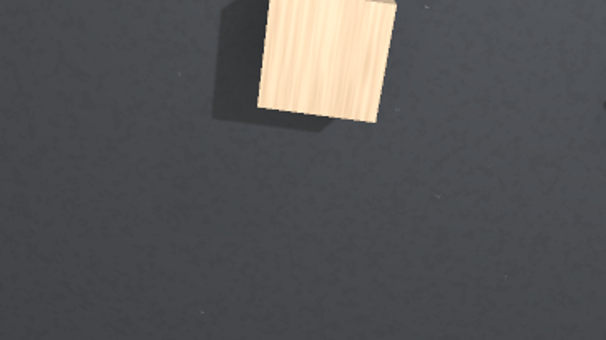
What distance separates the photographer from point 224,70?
43.6 centimetres

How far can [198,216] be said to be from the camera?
0.475 meters

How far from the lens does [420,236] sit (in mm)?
479

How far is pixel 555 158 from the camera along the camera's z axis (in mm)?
455

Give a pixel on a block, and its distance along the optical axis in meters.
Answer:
(326, 45), 0.365 meters

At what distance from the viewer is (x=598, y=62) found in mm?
430

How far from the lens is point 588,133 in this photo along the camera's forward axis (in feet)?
1.470

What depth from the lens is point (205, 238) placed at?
48.1 cm
